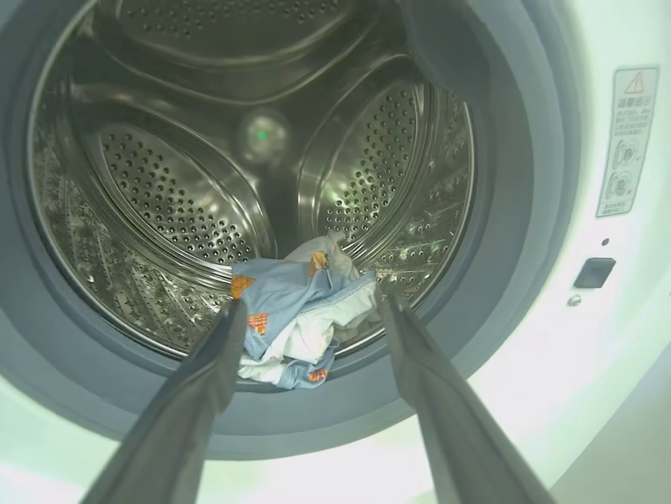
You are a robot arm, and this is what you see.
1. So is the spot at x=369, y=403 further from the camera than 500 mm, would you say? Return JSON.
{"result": false}
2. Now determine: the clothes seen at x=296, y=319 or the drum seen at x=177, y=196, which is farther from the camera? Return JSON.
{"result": "drum"}
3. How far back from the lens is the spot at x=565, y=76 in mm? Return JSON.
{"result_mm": 142}
